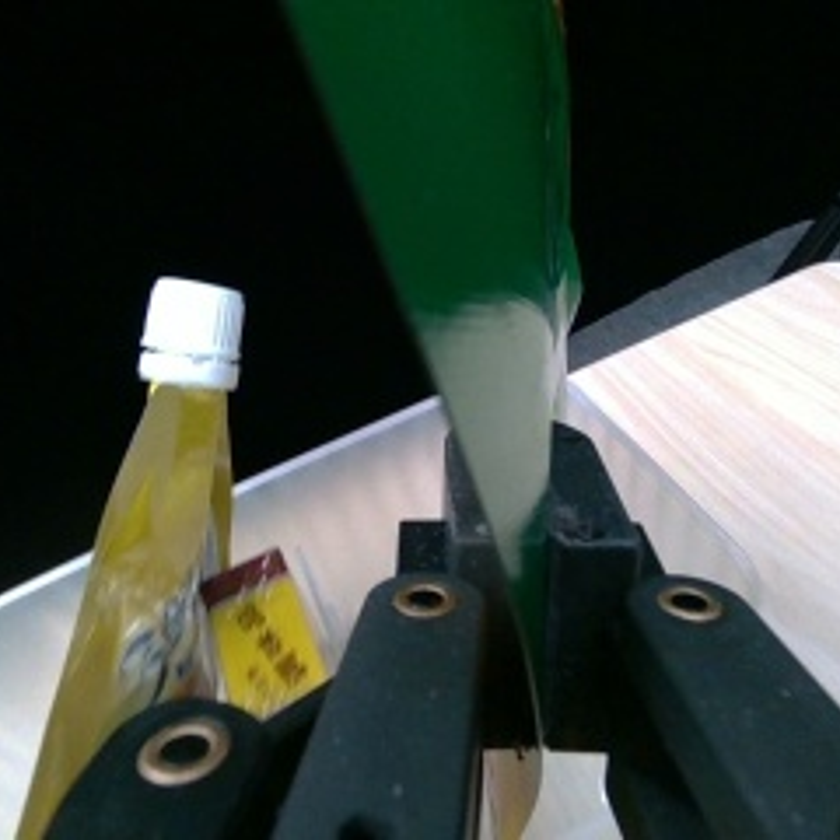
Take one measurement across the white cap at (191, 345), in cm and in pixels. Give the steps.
Real size ≈ 2.3 cm
Endpoints: (186, 387), (199, 283)
Size in the image = √((199 - 186)² + (387 - 283)²) = 105 px
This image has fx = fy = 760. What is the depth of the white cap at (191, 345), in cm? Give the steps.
Depth = focal length · real size / size in the image = 760 · 2.3 / 105 = 16.6 cm
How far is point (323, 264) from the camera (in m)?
0.857
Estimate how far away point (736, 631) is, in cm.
6.7
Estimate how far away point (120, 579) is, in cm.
14.9
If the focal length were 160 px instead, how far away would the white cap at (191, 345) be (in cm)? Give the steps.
Depth = focal length · real size / size in the image = 160 · 2.3 / 105 = 3.5 cm
